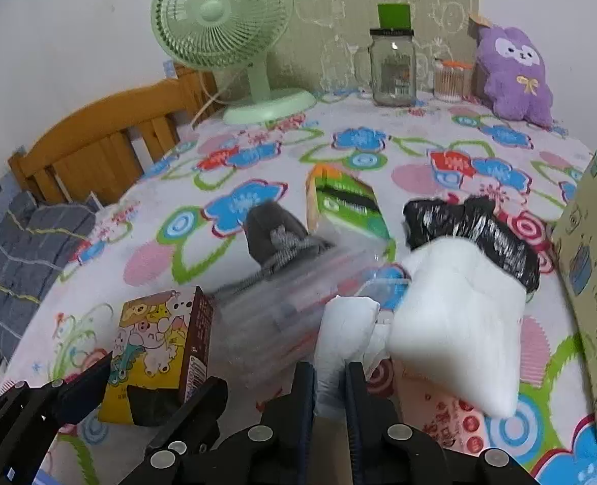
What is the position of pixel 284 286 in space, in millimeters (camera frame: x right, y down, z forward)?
(-8, 25, 174)

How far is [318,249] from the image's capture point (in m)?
0.186

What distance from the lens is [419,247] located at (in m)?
0.205

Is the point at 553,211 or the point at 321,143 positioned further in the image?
the point at 321,143

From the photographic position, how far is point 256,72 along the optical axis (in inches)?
19.81

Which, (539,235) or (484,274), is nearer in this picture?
(484,274)

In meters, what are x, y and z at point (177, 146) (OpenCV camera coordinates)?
(-0.211, -0.173, 0.504)

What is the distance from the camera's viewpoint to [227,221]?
0.934 feet

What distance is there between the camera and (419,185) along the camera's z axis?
0.922 feet

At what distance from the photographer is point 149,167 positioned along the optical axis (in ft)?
2.689

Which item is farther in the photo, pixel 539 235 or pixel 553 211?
pixel 553 211

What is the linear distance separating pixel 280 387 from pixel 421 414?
0.076 meters

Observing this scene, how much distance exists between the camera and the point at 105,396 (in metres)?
0.112

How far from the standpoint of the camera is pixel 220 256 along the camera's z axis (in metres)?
0.249

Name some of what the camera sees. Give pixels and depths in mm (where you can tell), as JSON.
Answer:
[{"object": "white soft cloth", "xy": [457, 322], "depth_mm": 122}, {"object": "wooden headboard", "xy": [101, 139], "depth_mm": 736}, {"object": "green fan", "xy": [223, 17]}, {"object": "black plastic bag", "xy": [472, 235]}, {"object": "purple plush toy", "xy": [518, 78], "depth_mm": 382}, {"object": "glass jar", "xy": [393, 67]}]

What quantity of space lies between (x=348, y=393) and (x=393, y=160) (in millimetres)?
284

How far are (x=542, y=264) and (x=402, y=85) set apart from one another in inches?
14.94

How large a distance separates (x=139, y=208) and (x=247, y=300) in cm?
23.4
